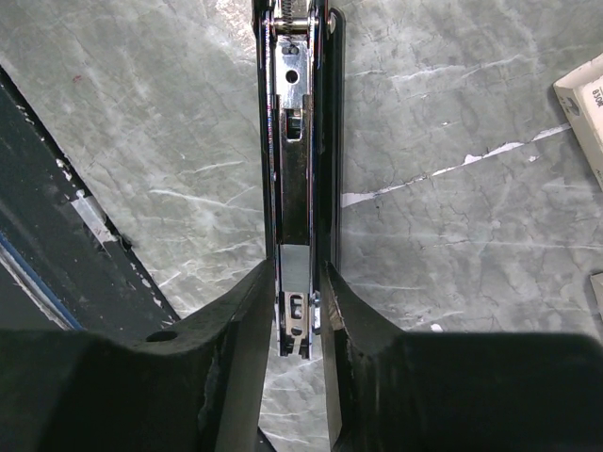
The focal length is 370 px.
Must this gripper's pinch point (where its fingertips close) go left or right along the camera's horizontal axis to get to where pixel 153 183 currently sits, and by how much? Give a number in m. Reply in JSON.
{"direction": "left", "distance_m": 0.068}

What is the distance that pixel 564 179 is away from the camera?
153 millimetres

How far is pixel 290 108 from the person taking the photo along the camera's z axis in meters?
0.129

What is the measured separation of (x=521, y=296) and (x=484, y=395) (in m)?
0.176

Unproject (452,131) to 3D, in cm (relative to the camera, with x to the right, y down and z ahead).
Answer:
(5.8, -3.8, 14.9)

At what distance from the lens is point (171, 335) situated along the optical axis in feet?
0.246

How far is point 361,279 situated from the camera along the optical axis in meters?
0.187

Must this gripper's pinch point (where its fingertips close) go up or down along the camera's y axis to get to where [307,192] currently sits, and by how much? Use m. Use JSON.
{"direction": "up", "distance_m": 0.031}

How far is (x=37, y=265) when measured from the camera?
0.205m

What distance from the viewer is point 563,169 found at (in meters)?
0.151

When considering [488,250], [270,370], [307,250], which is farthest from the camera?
[270,370]

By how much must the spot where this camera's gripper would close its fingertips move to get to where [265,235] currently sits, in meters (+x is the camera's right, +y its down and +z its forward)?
(-0.015, -0.013, 0.023)

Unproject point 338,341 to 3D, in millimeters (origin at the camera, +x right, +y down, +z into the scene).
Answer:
(6, 23, 74)

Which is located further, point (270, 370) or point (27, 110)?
point (270, 370)

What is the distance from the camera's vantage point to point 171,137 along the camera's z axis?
16.4 cm

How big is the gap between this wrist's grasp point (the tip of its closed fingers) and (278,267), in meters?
0.009

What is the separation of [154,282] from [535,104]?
19.9 cm

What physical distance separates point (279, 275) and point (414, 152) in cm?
7.7

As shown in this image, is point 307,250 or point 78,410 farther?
point 307,250

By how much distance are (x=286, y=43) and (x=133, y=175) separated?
100mm

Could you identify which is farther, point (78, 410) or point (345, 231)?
point (345, 231)

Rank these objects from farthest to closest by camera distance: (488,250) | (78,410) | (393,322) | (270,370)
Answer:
(270,370)
(393,322)
(488,250)
(78,410)

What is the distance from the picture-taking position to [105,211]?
7.33 inches

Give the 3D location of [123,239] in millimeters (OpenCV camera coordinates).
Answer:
(-96, 8, 193)

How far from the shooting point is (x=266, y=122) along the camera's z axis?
13.4 cm

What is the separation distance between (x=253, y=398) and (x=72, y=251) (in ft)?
0.492

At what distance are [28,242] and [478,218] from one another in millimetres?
230
